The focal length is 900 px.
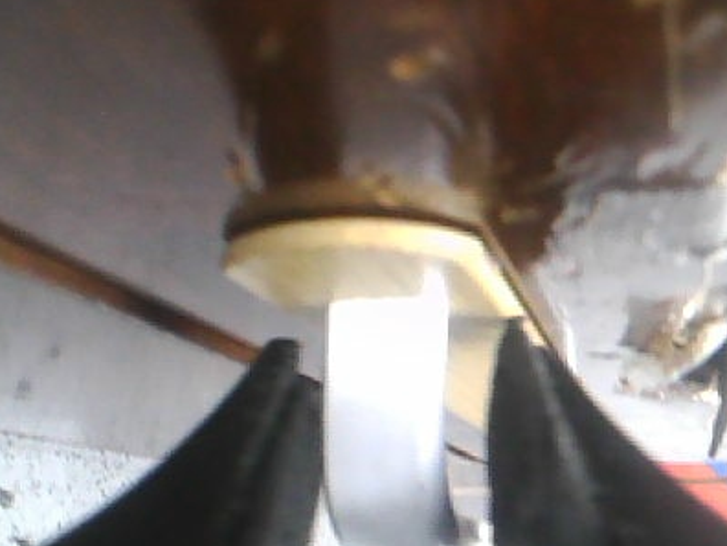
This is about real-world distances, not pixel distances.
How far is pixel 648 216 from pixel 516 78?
0.103 feet

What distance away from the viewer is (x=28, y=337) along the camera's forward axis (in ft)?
0.458

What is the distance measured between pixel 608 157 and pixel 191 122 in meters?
0.036

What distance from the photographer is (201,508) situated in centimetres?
8.0

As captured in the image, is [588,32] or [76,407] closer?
[588,32]

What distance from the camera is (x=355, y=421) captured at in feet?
0.356

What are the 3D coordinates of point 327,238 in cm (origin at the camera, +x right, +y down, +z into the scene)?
(-0.4, -0.4, 9.0)

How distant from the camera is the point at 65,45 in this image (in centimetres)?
6.6

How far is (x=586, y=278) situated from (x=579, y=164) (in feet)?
0.108

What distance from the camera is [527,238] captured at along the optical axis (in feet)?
0.317

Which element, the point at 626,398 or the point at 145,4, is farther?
the point at 626,398

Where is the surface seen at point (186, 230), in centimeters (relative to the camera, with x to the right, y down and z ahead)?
(-1.9, -0.5, 9.9)

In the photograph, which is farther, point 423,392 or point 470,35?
point 423,392

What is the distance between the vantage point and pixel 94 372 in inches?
6.31

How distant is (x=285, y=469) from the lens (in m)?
0.099

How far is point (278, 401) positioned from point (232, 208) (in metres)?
0.024

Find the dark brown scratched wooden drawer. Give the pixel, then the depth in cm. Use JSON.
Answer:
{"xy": [520, 6], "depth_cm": 5.8}

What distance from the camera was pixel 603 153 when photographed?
0.253 feet
